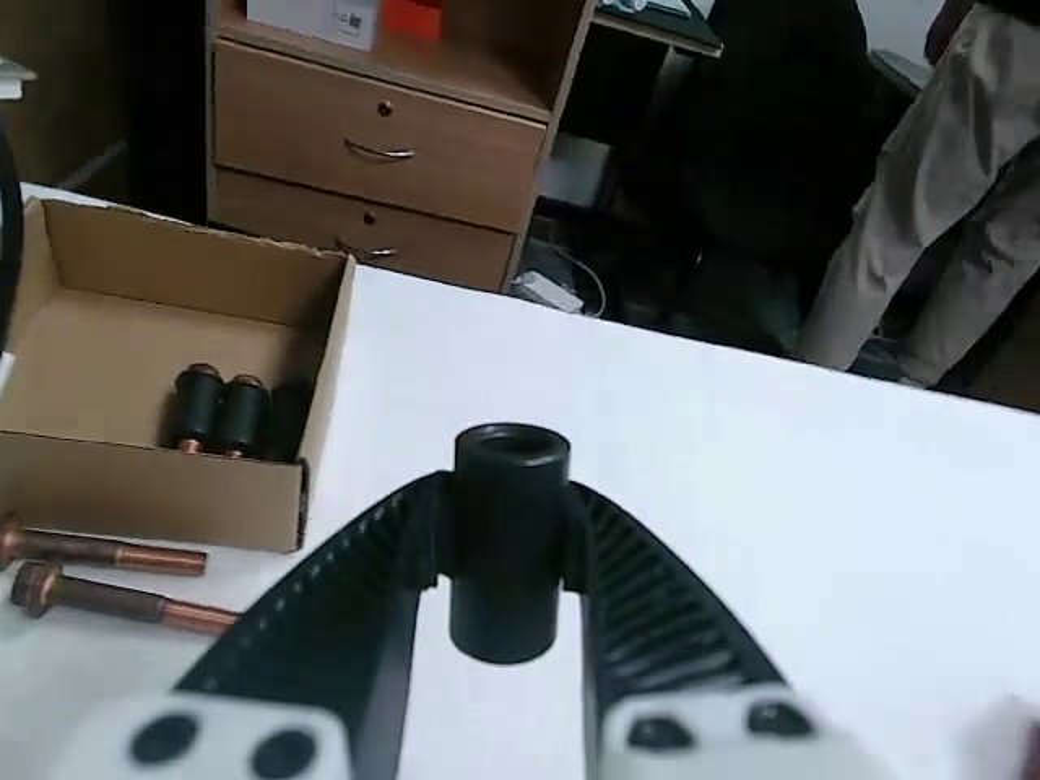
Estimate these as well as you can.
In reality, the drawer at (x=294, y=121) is 0.150 m wide.
